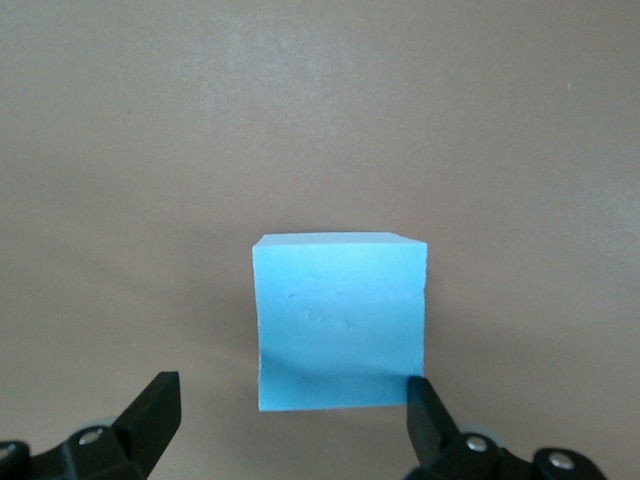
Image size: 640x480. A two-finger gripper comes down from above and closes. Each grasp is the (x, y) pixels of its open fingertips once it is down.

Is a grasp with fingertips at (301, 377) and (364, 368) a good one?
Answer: No

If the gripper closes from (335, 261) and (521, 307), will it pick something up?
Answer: No

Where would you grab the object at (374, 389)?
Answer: [[247, 308], [436, 308]]

